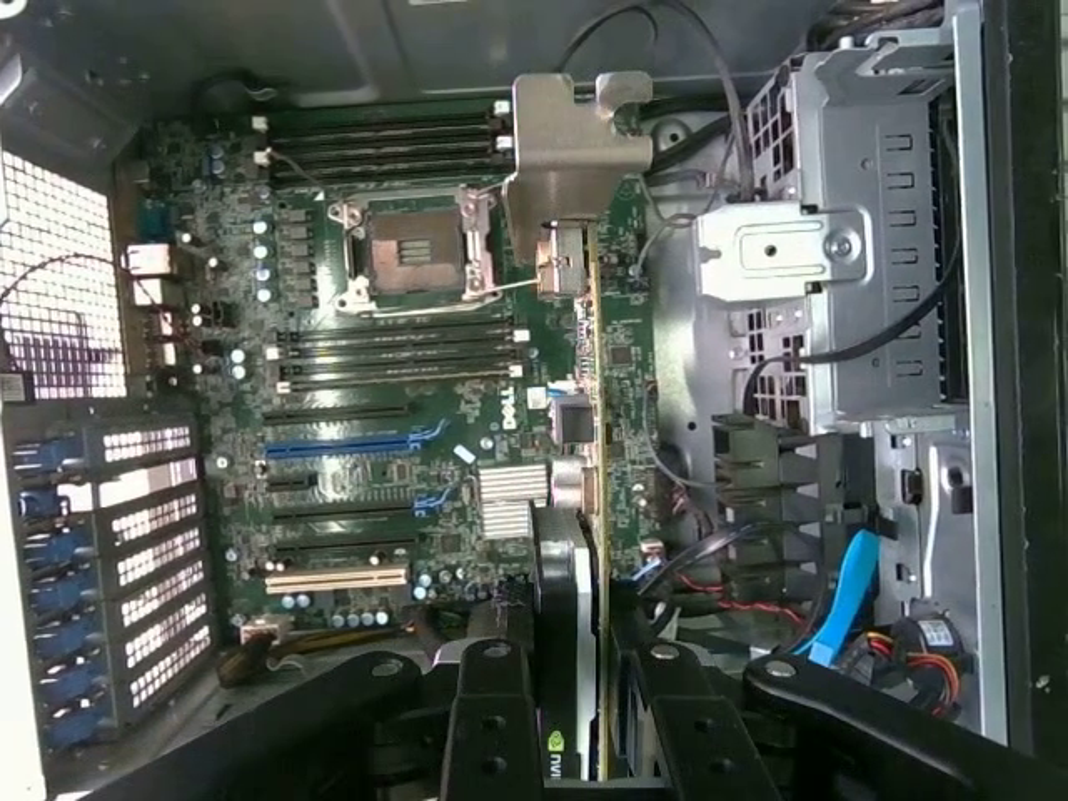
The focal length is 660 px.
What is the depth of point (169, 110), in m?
0.390
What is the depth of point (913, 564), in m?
0.329
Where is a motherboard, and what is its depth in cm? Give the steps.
Pixel: (403, 384)
Edge pixels: (192, 380), (651, 343)
Size in pixels = √((651 - 192)² + (380 - 343)²) = 460 px
Actual size ≈ 28.7 cm
Distance from the camera = focal length × actual size / size in pixels = 660 × 28.7 / 460 = 41.2 cm
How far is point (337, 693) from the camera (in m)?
0.092
